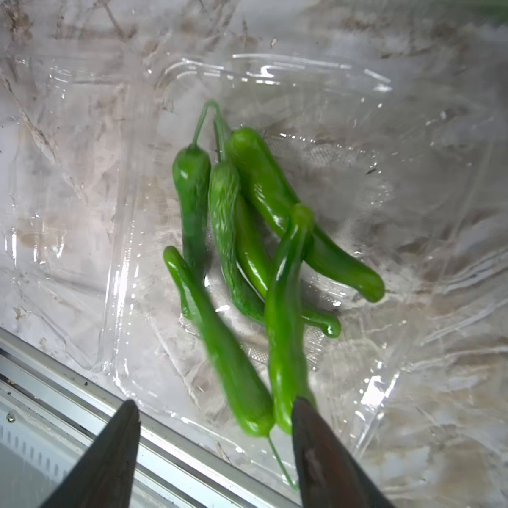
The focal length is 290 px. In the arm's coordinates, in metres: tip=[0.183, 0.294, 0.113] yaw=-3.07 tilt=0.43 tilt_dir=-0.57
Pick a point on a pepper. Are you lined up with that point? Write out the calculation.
Pepper: pixel (282, 311)
Spot straight below the gripper: (261, 322)
Offset right in the image ≈ 0.014 m
Offset up in the image ≈ 0.019 m
Image right, in the arm's axes = (cos(yaw), sin(yaw)) = (cos(-3.07), sin(-3.07)) = (-0.997, -0.072)
Image up, in the arm's axes = (-sin(yaw), cos(yaw)) = (0.072, -0.997)
Move = offset right × image right + offset up × image up = 0.014 × (-0.997, -0.072) + 0.019 × (0.072, -0.997) = (-0.013, -0.020) m
New position = tip + move = (0.183, 0.294) + (-0.013, -0.020) = (0.170, 0.274) m
Distance to move = √((-0.013)² + (-0.020)²) = 0.024 m
Lined up (within 0.02 m)? 0.024 ≥ 0.02, so no
